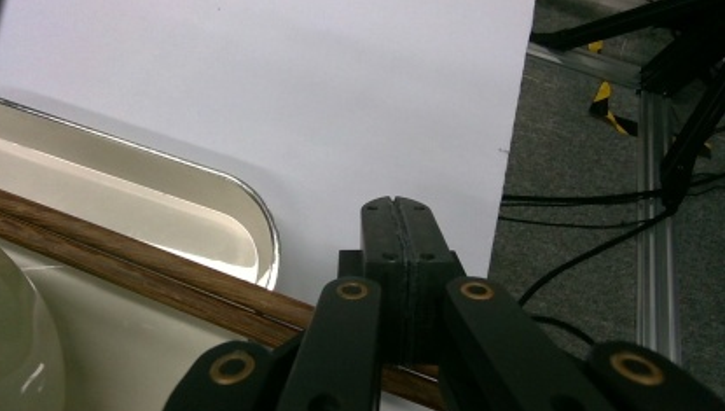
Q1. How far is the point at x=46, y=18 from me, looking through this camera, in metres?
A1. 0.162

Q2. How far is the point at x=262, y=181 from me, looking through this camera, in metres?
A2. 0.143

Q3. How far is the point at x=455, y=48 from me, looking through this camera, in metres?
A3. 0.179

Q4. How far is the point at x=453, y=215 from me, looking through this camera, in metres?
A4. 0.146

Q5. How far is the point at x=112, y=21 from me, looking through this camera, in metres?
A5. 0.164

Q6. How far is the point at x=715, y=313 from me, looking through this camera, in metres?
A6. 0.803

